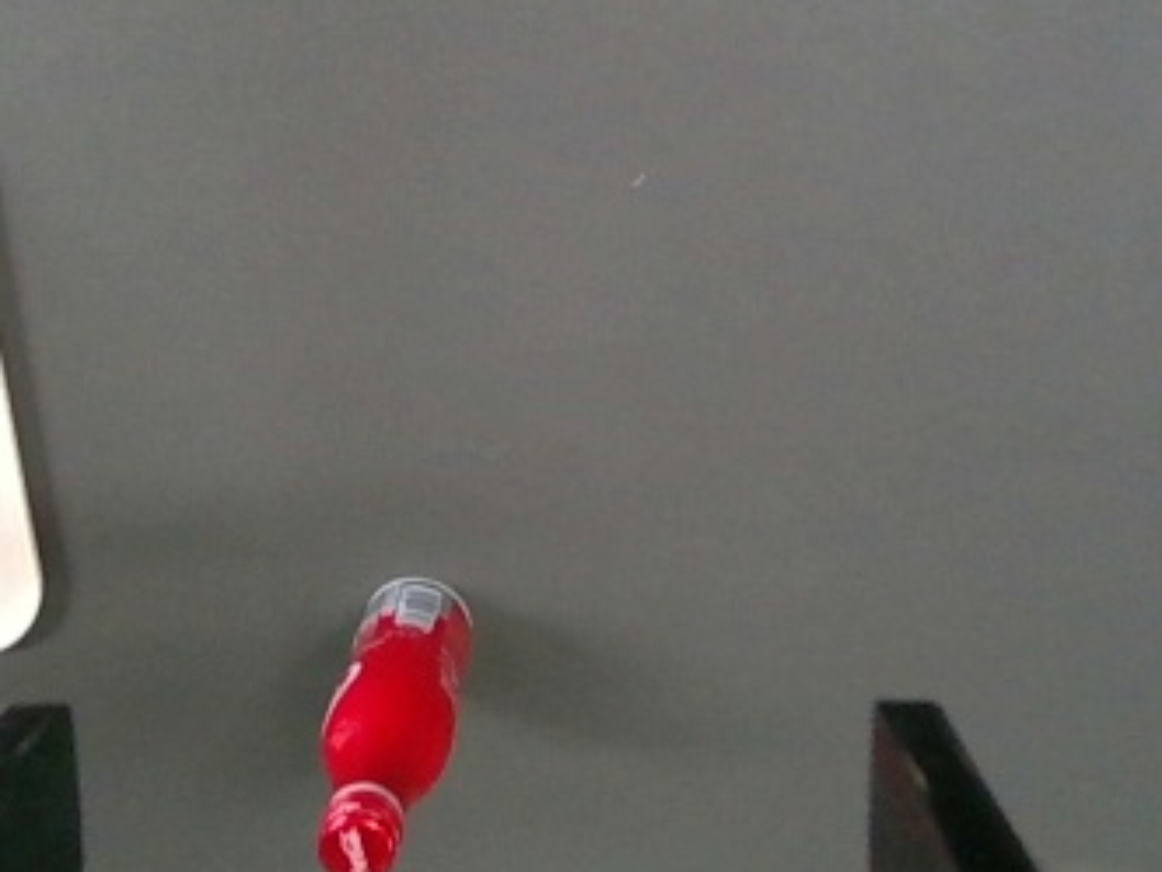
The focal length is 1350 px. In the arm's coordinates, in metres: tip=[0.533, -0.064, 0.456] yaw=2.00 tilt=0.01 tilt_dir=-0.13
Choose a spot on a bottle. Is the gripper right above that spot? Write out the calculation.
Bottle: at (393, 716)
Where the gripper would land: (536, 237)
Offset right in the picture ~ -0.057 m
Offset up in the picture ~ -0.171 m
Picture right, in the arm's axes = (cos(yaw), sin(yaw)) = (cos(2.00), sin(2.00)) = (-0.416, 0.909)
Picture up, in the arm's axes = (-sin(yaw), cos(yaw)) = (-0.909, -0.416)
Move = offset right * picture right + offset up * picture up = -0.057 * (-0.416, 0.909) + (-0.171) * (-0.909, -0.416) = (0.179, 0.019) m
New position = tip + move = (0.533, -0.064) + (0.179, 0.019) = (0.712, -0.045) m
Length of the move = sqrt(0.179**2 + 0.019**2) = 0.180 m
Lined up (within 0.02 m)? 0.180 >= 0.02, so no
